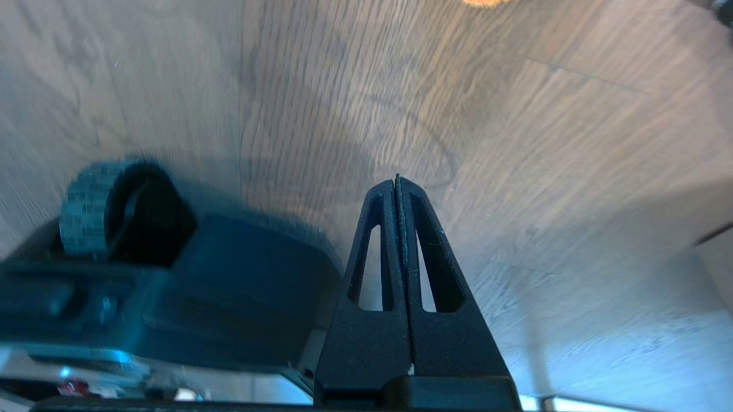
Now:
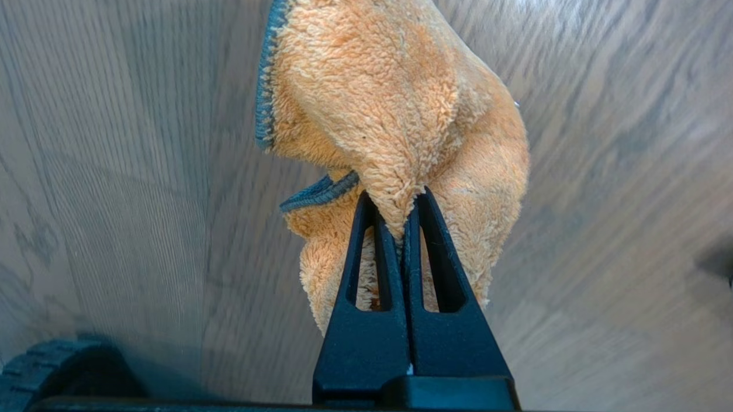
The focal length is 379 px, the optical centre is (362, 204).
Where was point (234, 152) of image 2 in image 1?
out of view
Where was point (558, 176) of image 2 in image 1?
out of view
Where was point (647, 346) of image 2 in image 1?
[632, 100]
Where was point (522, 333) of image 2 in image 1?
[525, 100]
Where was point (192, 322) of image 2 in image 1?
[230, 129]
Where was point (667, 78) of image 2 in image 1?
out of view
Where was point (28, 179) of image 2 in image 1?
out of view
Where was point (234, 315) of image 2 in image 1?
[267, 115]
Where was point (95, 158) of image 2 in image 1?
out of view
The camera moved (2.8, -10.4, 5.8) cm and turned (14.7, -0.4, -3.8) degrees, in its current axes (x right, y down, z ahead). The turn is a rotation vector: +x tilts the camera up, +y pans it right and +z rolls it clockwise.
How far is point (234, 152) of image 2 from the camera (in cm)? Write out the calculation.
In image 1: out of view, so can't triangulate
Estimated depth ≈ 26.0 cm
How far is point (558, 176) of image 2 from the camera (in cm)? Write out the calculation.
In image 1: out of view, so can't triangulate
Estimated depth ≈ 23.0 cm
